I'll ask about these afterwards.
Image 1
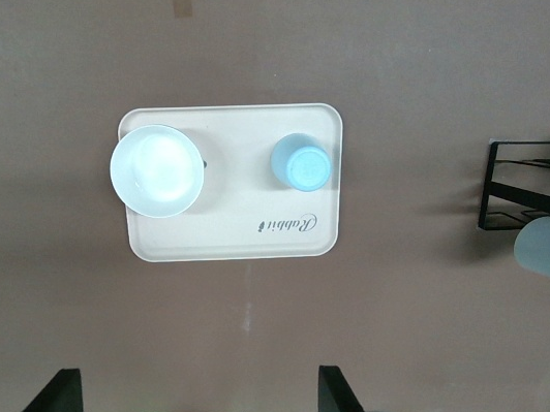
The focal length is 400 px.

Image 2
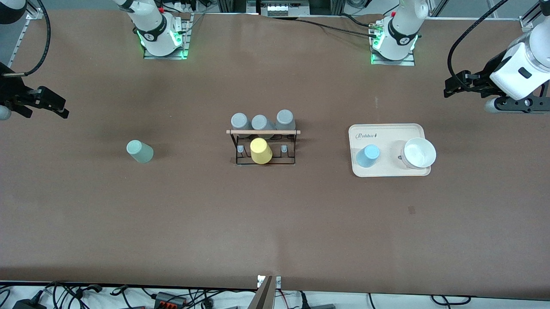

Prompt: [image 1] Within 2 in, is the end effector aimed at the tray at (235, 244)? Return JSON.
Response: {"answer": true}

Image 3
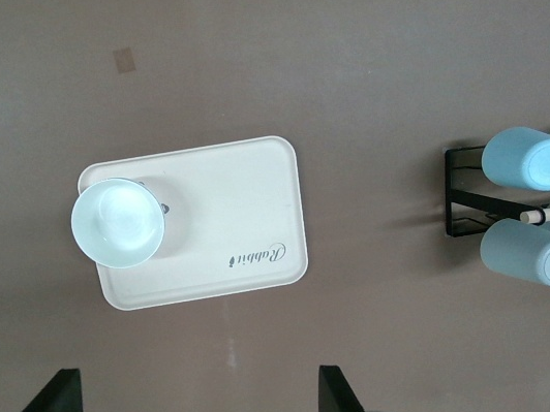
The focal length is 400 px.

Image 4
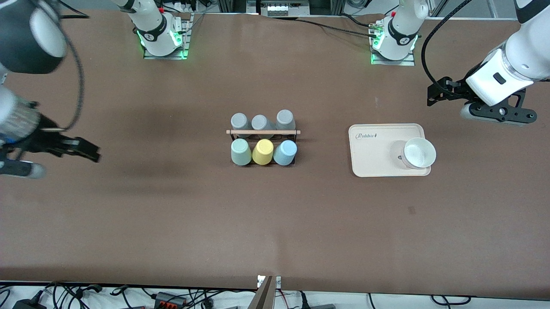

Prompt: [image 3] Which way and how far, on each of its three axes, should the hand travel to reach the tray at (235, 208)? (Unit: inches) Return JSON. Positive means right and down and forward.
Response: {"right_in": 0.8, "down_in": -1.9, "forward_in": 16.6}

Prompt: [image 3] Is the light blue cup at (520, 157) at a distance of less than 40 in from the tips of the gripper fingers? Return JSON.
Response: {"answer": true}

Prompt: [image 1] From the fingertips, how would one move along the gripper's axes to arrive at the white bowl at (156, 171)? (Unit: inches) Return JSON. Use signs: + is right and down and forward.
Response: {"right_in": -3.4, "down_in": -3.9, "forward_in": 15.5}

